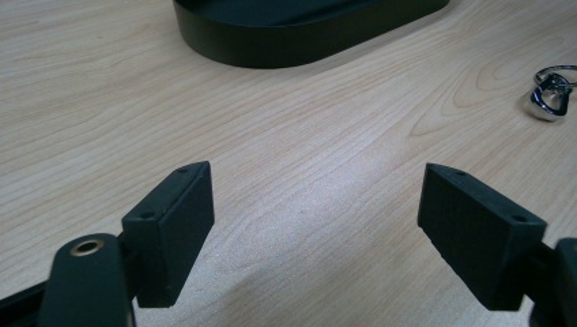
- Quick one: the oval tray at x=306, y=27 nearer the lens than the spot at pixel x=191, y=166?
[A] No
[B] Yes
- A
